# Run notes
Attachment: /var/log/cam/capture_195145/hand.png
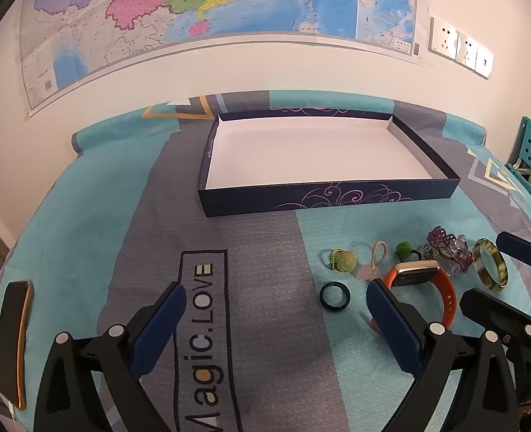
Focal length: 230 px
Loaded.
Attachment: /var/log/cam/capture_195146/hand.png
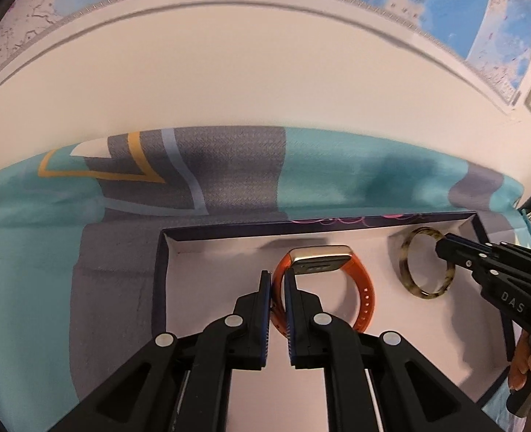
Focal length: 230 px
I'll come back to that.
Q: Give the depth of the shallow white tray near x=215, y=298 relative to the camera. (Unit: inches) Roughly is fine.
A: 5 inches.
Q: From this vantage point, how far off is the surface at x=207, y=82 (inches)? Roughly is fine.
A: 5 inches.
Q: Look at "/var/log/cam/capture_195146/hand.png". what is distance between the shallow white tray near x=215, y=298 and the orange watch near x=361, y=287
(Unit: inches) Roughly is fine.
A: 4 inches.
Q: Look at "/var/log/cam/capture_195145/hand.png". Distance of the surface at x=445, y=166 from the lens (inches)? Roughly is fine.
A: 9 inches.
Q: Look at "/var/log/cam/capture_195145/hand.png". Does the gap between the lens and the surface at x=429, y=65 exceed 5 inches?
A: Yes.
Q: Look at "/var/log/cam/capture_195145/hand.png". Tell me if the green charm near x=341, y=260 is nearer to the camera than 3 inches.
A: No.
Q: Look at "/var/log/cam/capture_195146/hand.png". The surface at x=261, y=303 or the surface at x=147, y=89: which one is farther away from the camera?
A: The surface at x=147, y=89.
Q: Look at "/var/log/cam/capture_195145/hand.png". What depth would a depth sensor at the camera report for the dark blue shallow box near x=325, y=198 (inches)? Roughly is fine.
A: 8 inches.
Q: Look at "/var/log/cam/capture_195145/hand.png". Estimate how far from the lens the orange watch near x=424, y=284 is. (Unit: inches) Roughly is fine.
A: 6 inches.
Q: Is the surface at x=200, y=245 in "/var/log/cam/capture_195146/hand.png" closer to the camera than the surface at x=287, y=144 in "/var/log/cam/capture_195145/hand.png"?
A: Yes.
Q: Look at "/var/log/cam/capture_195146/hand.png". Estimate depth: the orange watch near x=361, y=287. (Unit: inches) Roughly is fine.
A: 5 inches.
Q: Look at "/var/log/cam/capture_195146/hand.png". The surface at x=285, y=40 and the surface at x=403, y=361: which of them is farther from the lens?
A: The surface at x=285, y=40.
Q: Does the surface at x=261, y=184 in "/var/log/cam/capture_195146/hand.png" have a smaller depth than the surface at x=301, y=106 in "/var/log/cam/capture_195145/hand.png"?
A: Yes.
